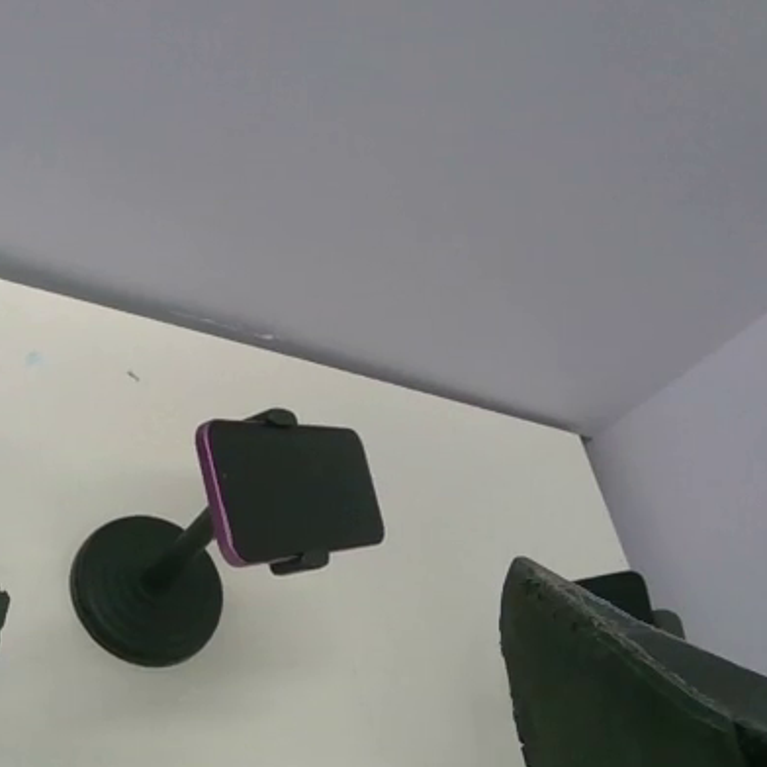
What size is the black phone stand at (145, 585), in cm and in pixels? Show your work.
Actual size ≈ 10.9 cm
Edge pixels: (137, 518), (156, 665)
Size in the image = √((156 − 137)² + (665 − 518)²) = 148 px
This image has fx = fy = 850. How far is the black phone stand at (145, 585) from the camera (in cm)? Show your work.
Depth = focal length × actual size ÷ size in the image = 850 × 10.9 ÷ 148 = 62.6 cm
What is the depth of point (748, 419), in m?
0.885
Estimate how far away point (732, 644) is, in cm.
85.9
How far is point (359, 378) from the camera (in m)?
0.864
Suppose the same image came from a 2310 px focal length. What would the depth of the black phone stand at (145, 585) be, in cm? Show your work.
Depth = focal length × actual size ÷ size in the image = 2310 × 10.9 ÷ 148 = 170.1 cm
